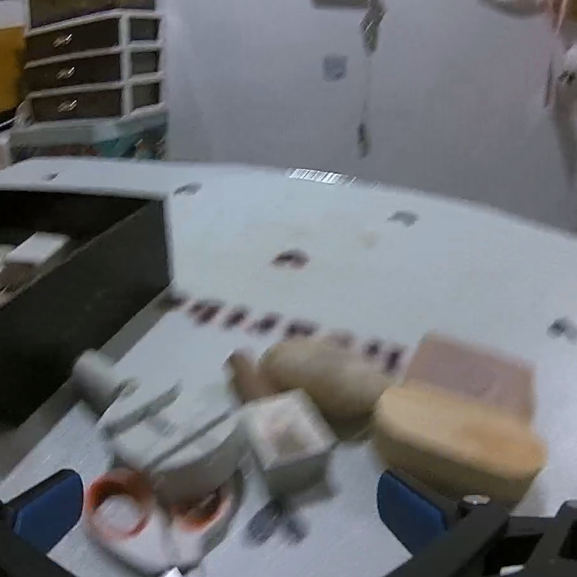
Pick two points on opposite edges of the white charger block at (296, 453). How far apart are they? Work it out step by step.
Real size: about 4.6 cm
Edge pixels: (275, 395), (308, 486)
Size in the image = sqrt((308 - 275)^2 + (486 - 395)^2) = 97 px
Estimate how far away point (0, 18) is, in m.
1.077
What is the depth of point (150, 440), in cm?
20.5
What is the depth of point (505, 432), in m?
0.193
